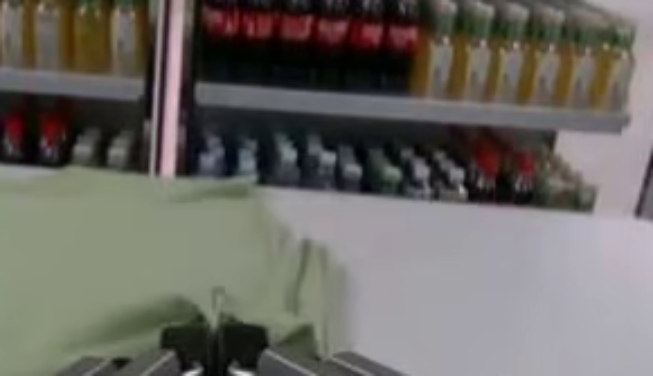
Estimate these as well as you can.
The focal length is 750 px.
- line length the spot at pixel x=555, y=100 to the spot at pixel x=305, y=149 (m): 0.51
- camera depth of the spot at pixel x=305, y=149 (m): 1.60
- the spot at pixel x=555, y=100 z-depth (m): 1.57
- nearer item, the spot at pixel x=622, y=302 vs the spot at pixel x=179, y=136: spot at pixel x=622, y=302
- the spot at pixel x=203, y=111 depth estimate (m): 1.68
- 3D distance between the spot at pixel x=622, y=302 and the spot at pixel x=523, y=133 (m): 1.32
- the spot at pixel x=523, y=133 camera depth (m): 1.82
